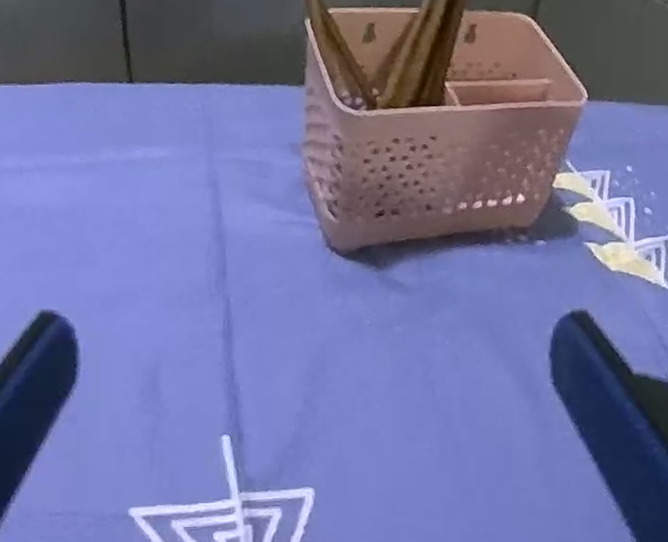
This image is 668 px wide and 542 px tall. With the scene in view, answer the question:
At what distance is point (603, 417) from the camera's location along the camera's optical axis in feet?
0.30

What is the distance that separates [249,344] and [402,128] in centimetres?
14.0

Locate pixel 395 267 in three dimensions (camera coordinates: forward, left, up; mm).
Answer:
(355, -38, 2)

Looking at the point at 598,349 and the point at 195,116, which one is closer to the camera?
the point at 598,349

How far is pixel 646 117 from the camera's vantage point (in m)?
0.52

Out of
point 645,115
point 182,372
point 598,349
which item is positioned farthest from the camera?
point 645,115

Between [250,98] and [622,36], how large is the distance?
67.2cm

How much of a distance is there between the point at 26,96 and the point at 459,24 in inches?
15.20

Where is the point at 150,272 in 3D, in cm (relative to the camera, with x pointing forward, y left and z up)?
(33.3, 10.9, -0.3)

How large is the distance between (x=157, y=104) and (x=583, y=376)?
44.2 cm

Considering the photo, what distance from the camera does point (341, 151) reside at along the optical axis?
0.30m

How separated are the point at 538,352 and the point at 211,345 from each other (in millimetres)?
183

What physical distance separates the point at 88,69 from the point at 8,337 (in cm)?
57.4

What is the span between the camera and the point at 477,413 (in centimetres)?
29.0

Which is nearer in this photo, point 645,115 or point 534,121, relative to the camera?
point 534,121

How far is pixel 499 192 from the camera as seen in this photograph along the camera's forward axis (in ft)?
1.16

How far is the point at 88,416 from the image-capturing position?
10.45 inches

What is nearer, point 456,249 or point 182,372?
point 182,372

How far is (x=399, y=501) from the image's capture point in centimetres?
25.7

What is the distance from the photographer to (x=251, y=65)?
0.83m

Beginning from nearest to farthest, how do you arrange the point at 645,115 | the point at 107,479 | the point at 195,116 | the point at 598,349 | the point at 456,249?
the point at 598,349 < the point at 107,479 < the point at 456,249 < the point at 195,116 < the point at 645,115

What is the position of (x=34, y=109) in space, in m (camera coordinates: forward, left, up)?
(0.446, 0.265, 0.134)

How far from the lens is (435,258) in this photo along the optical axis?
0.36 metres
